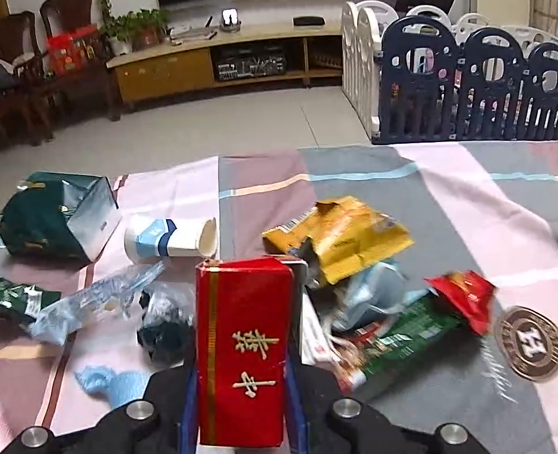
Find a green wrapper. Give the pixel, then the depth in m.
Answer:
(400, 339), 0.248 m

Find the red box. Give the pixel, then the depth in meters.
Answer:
[241,351], 0.098 meters

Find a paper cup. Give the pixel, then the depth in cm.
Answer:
(172, 238), 32.6 cm

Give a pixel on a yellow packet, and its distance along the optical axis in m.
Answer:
(342, 235), 0.278 m

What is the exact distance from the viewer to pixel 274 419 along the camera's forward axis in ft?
0.313

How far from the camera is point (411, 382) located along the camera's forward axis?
25.2 cm

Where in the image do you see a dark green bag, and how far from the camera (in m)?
(59, 223), 0.356 m

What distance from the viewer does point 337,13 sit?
2.223 m

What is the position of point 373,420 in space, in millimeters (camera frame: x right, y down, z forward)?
(22, 43, 70)

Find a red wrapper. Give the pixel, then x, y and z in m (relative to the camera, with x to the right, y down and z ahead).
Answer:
[464,295], at (0.156, 0.054, 0.266)

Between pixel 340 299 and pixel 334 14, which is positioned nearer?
pixel 340 299

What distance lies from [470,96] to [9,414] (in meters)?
1.811

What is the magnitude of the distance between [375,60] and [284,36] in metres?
0.872

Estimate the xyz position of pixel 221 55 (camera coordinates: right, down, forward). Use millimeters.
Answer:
(-337, -1074, 2030)

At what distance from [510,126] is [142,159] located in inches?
72.53

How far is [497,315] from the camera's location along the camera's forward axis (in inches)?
11.48

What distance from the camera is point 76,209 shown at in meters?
0.357

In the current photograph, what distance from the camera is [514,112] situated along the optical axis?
1.405 metres

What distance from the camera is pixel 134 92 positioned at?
2.051 metres

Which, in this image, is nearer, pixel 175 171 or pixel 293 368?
pixel 293 368

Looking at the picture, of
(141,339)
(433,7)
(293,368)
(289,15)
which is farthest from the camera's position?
(289,15)

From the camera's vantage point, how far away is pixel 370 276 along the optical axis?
278 mm

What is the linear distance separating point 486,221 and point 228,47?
204.0 centimetres
